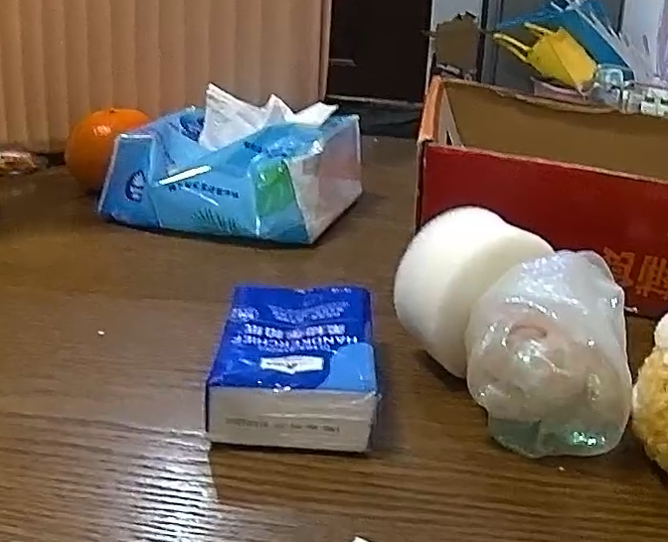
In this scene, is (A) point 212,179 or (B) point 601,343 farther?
(A) point 212,179

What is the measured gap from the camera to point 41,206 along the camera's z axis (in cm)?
45.2

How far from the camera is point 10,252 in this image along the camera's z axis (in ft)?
1.27

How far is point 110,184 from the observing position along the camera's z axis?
41.5cm

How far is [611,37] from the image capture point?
2.34 m

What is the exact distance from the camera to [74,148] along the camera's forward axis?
1.510 feet

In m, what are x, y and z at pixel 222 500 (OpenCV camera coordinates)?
(-0.033, 0.067, 0.210)

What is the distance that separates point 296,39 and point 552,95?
2342 millimetres

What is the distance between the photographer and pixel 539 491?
0.722ft

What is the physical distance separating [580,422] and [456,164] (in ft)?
0.47

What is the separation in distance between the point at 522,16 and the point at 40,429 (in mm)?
2958

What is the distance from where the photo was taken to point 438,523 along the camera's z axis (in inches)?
8.10

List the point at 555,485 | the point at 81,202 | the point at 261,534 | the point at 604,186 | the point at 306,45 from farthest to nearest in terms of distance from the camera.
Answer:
1. the point at 306,45
2. the point at 81,202
3. the point at 604,186
4. the point at 555,485
5. the point at 261,534

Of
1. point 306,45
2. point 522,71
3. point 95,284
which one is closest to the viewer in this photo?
point 95,284

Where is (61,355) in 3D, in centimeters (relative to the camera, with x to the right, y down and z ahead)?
(-10.9, 3.1, 28.4)

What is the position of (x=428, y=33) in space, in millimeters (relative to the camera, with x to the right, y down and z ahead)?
(588, -1527, 4536)

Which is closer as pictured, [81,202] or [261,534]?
[261,534]

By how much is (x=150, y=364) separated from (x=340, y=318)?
0.255 feet

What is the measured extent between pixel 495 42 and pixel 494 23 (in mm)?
86

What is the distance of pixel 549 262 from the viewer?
243 millimetres

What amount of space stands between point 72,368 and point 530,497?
0.18 m

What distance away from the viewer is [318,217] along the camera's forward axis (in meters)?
0.40
